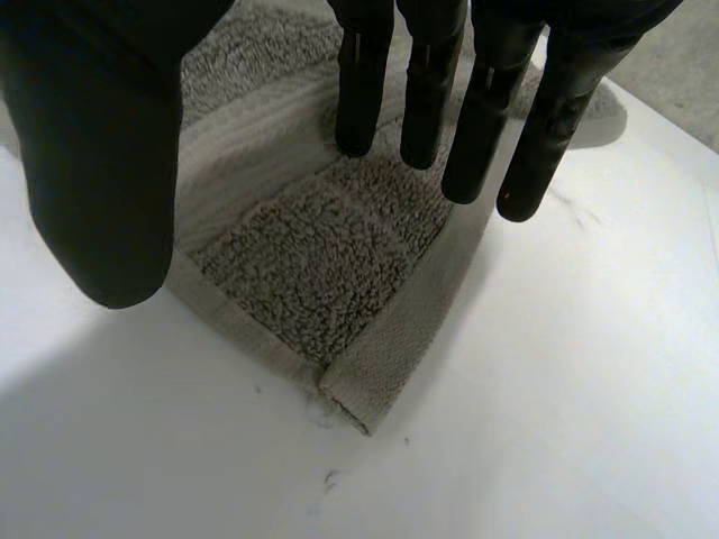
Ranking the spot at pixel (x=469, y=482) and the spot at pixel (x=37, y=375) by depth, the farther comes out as the spot at pixel (x=469, y=482).
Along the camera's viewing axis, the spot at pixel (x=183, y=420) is 10 centimeters out.
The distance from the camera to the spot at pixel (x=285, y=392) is 11 centimeters.
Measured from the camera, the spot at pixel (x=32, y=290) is 10 centimeters away.
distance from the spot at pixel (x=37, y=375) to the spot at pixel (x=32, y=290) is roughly 2 centimeters
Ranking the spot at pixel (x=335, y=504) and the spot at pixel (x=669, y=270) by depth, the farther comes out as the spot at pixel (x=669, y=270).
